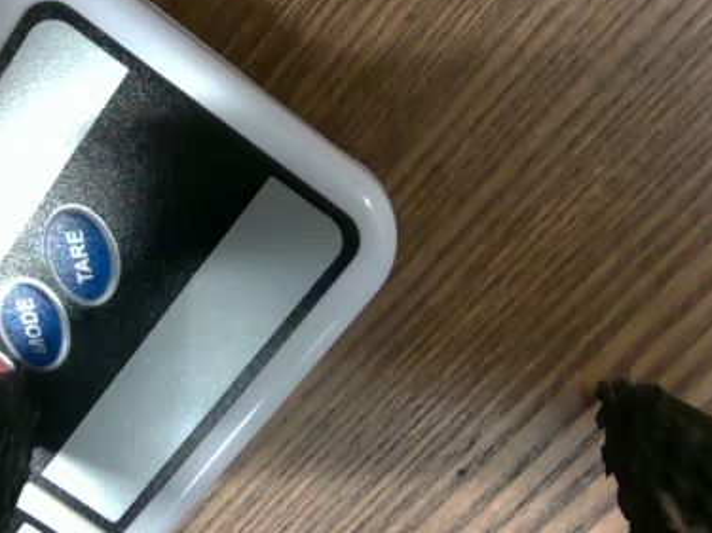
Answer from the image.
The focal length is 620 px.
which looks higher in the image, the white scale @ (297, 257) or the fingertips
the white scale @ (297, 257)
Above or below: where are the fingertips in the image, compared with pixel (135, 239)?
below
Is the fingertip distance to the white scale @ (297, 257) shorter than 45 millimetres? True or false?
true
